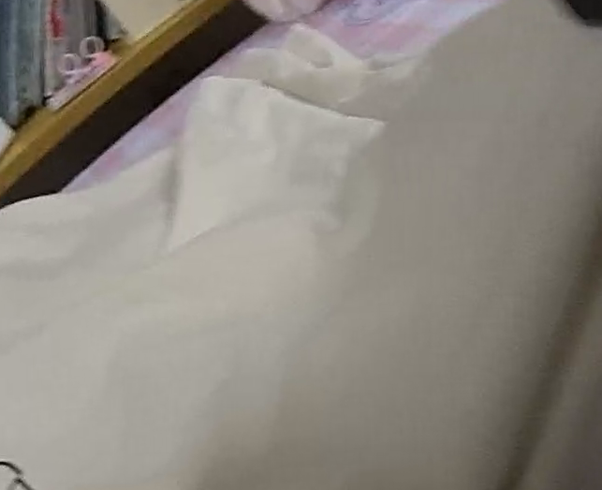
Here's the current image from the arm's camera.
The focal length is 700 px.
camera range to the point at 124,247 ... 31 centimetres
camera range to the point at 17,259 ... 33 centimetres
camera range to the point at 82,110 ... 50 centimetres
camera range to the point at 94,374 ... 24 centimetres
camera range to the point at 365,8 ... 44 centimetres
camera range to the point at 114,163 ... 47 centimetres
